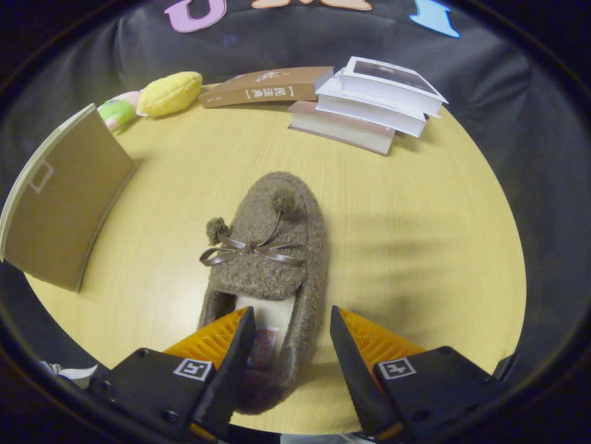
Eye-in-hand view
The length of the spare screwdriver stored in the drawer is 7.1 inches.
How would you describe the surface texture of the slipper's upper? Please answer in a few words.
Woolly and flecked
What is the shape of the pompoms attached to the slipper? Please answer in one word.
Round
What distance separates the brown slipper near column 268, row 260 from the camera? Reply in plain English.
Relative to the camera, the brown slipper near column 268, row 260 sits at a depth of 151 mm.
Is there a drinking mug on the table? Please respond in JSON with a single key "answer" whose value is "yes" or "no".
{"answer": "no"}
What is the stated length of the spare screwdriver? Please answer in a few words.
7.1 inches
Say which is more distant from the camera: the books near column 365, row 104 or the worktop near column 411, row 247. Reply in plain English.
Comparing the worktop near column 411, row 247 and the books near column 365, row 104, the more distant object is the books.
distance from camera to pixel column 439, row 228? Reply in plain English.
In camera coordinates, pixel column 439, row 228 has a depth of 226 mm.
